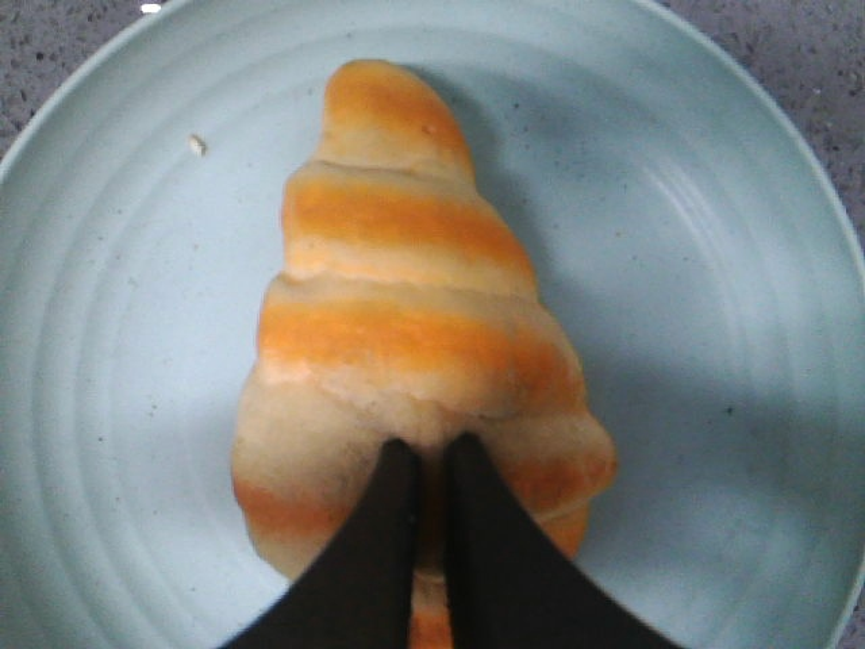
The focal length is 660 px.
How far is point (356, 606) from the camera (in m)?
0.068
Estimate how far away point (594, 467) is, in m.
0.130
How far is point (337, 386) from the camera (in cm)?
11.6
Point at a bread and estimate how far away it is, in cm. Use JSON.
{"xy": [403, 327], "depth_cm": 11.6}
